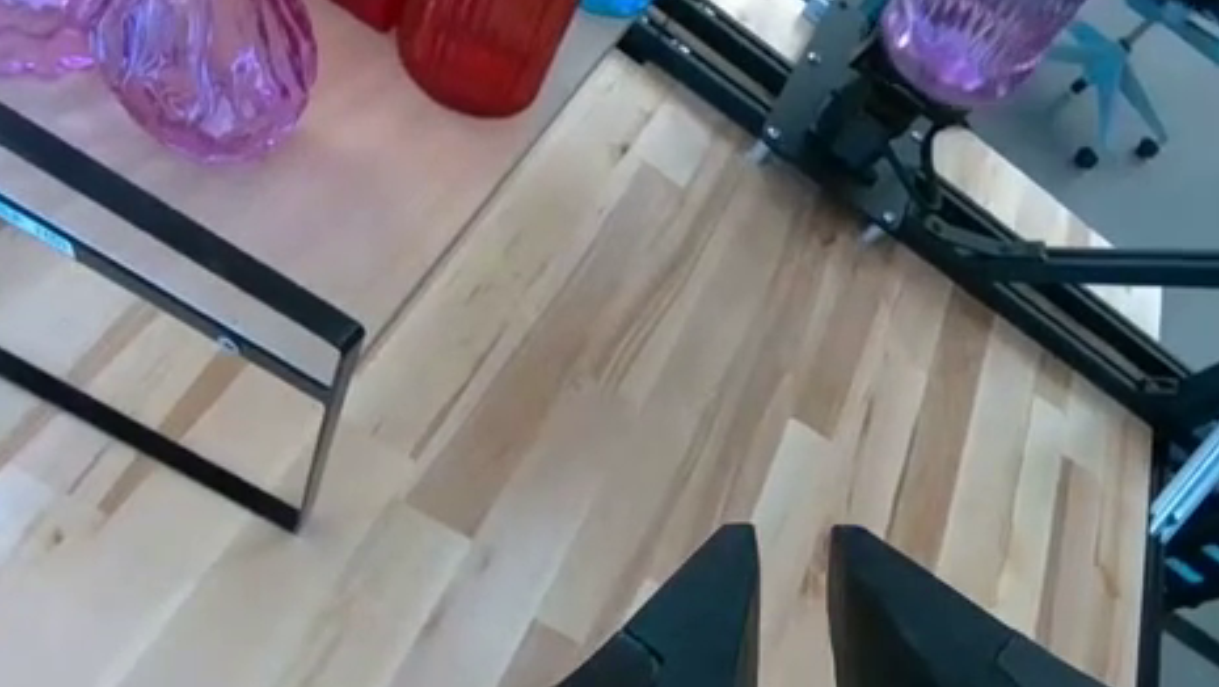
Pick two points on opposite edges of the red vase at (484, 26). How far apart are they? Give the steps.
Actual size ≈ 6.4 cm
Edges: (399, 26), (564, 26)
Size in pixels = 564 − 399 = 165 px
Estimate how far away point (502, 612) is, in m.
0.416
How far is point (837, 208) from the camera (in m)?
0.657
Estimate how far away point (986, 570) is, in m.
0.579
